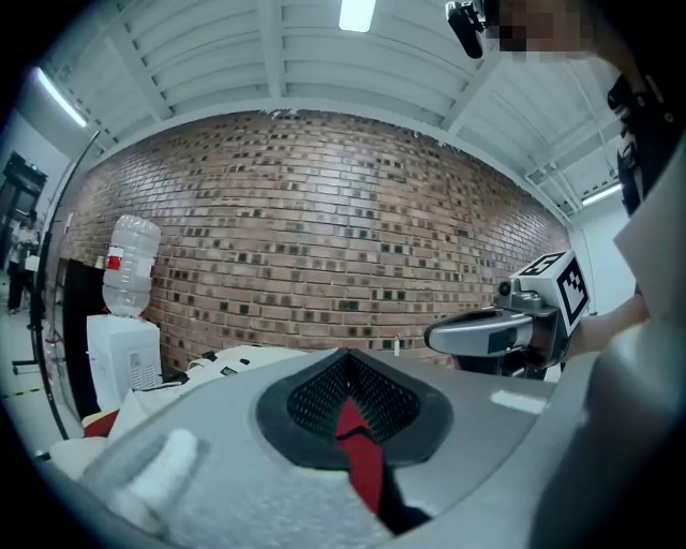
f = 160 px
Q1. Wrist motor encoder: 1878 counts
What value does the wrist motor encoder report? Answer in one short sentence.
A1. The wrist motor encoder reports 1878 counts.

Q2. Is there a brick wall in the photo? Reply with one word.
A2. Yes

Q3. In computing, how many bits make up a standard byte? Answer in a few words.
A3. Eight bits

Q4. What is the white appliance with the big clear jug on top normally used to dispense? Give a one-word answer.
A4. Water

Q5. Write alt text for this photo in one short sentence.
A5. A fisheye view of a room with a brick wall, a water cooler and a hand-held device bearing black-and-white markers.

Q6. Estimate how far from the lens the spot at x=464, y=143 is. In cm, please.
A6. 116.9 centimetres.

